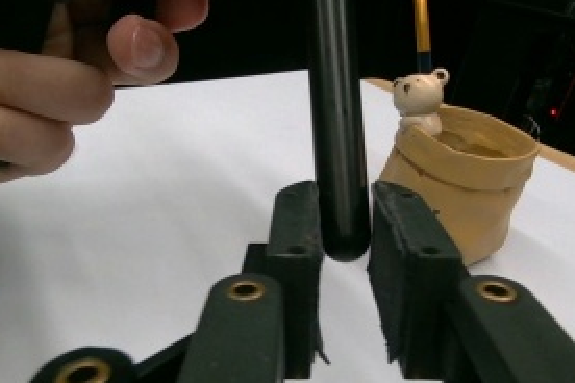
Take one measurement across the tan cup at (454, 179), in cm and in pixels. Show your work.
Real size ≈ 7.2 cm
Endpoints: (390, 154), (512, 203)
Size in pixels = √((512 - 390)² + (203 - 154)²) = 131 px
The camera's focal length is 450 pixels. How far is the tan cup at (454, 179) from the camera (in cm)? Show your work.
Depth = focal length × real size / size in pixels = 450 × 7.2 / 131 = 24.7 cm
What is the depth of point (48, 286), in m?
0.223
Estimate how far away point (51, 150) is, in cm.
15.4
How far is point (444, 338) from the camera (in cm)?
7.3
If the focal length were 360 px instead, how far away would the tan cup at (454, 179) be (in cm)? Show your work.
Depth = focal length × real size / size in pixels = 360 × 7.2 / 131 = 19.8 cm
